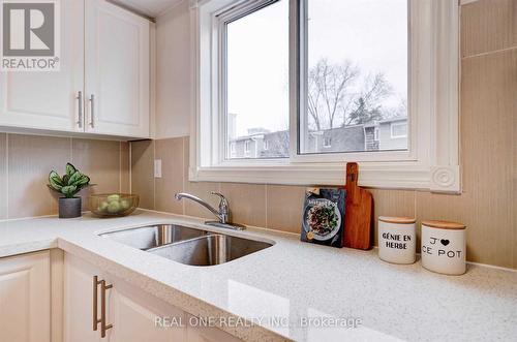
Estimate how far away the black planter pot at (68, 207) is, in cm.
148.5
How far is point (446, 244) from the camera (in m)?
0.707
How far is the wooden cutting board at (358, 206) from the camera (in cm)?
93.9
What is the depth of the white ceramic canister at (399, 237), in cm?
78.6
